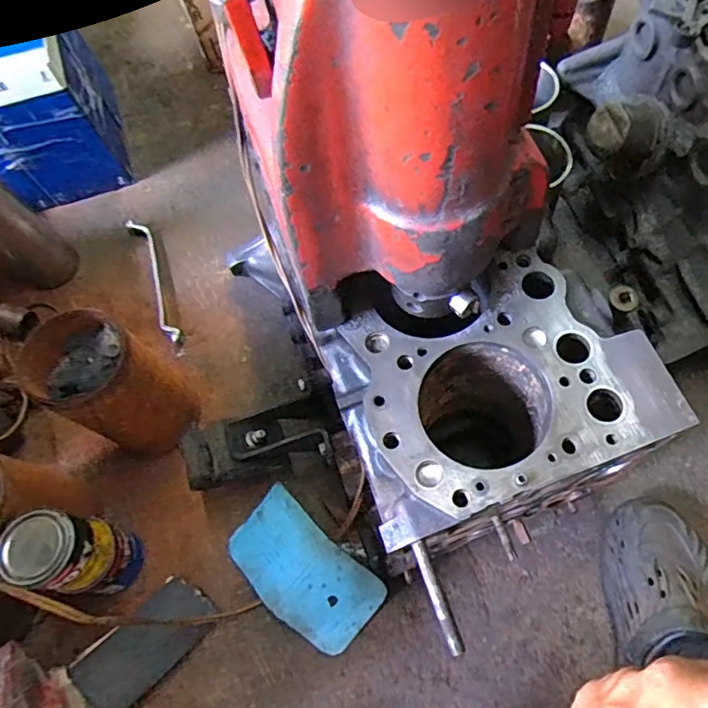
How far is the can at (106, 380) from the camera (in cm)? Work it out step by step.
Edge pixels: (31, 331), (184, 434)
Real size parallel to the image plane: about 20.5 cm
Apparent size = sqrt((184 - 31)^2 + (434 - 331)^2) = 184 px
Focal length: about 560 px
Depth = focal length * real size / apparent size = 560 * 20.5 / 184 = 62.4 cm
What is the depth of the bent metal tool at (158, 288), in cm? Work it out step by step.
Edge pixels: (136, 222), (177, 346)
Real size parallel to the image plane: about 18.4 cm
Apparent size = sqrt((177 - 136)^2 + (346 - 222)^2) = 131 px
Depth = focal length * real size / apparent size = 560 * 18.4 / 131 = 78.7 cm
